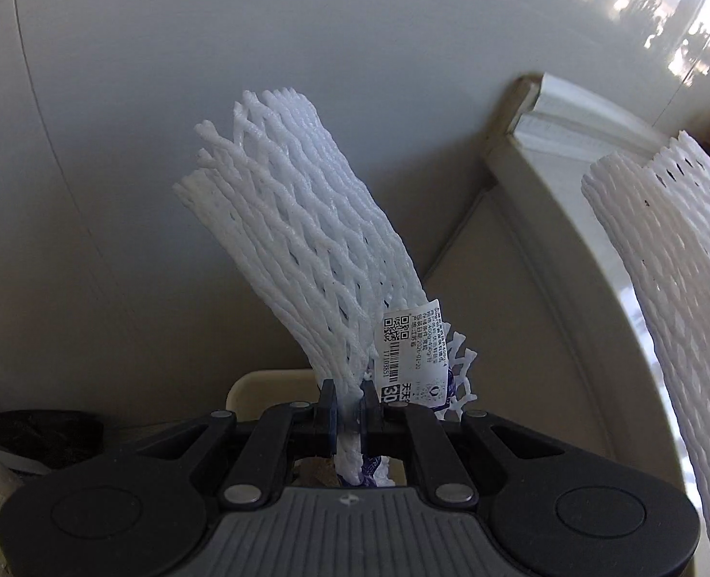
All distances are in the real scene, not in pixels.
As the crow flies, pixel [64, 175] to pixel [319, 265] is 17.6cm.
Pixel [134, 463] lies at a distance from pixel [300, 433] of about 4.6cm.
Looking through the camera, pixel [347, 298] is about 13.0cm away.
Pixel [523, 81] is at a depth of 19.2cm.
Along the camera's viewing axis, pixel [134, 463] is 5.8cm out.
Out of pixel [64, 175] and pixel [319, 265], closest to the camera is pixel [319, 265].
